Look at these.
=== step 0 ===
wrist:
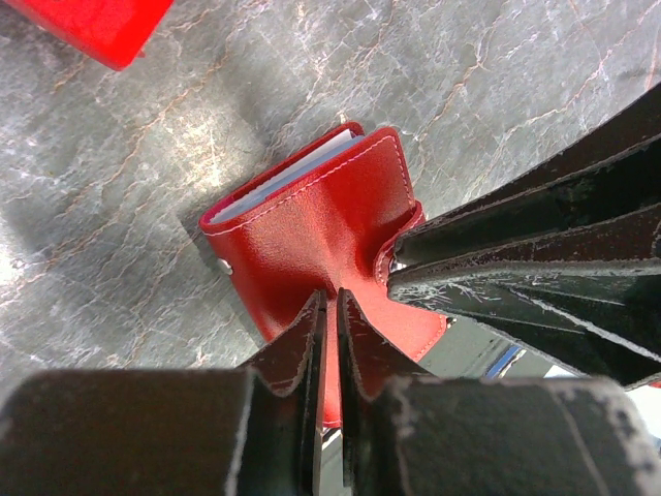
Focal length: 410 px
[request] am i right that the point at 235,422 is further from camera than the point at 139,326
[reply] no
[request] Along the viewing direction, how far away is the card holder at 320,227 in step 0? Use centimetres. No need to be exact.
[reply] 14 centimeters
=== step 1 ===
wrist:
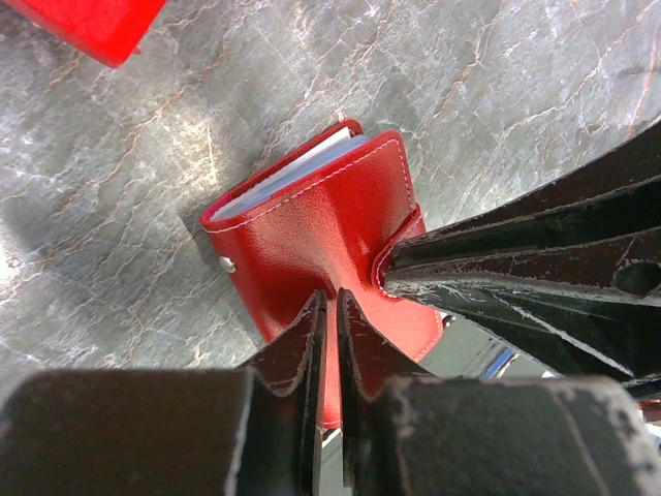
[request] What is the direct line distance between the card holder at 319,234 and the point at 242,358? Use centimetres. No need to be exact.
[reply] 6 centimeters
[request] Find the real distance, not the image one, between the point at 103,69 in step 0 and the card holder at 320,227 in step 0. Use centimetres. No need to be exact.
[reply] 8 centimeters
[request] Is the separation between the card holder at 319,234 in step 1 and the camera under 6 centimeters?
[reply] no
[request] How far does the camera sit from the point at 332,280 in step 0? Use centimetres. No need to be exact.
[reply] 15 centimeters
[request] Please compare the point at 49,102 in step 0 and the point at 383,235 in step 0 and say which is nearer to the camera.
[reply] the point at 49,102 in step 0
